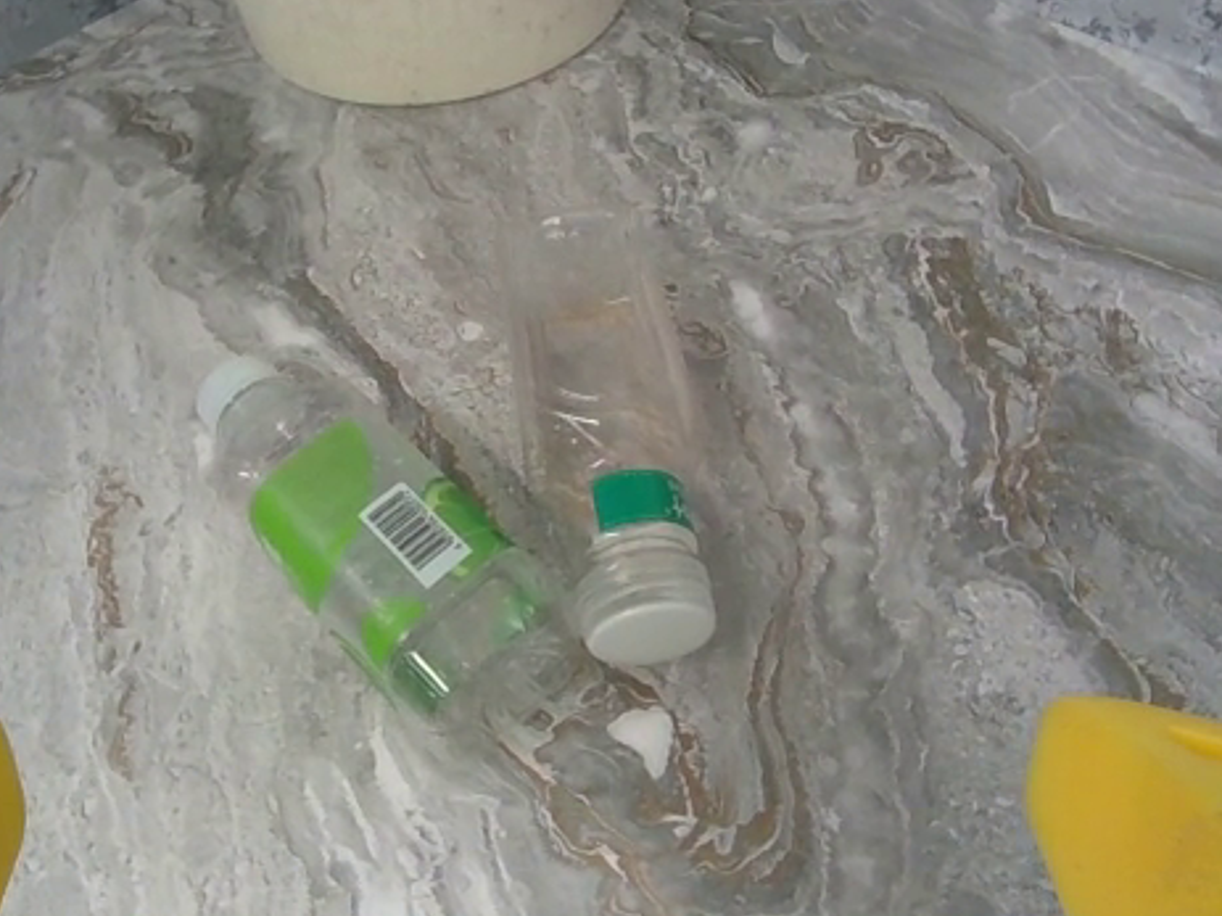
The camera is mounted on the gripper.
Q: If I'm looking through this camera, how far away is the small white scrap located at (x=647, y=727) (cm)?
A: 31.6 cm.
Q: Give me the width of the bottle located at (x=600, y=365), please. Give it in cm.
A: 6.5 cm.
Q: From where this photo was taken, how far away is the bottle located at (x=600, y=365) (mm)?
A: 406 mm.
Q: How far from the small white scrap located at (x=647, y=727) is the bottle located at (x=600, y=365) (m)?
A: 0.143 m.
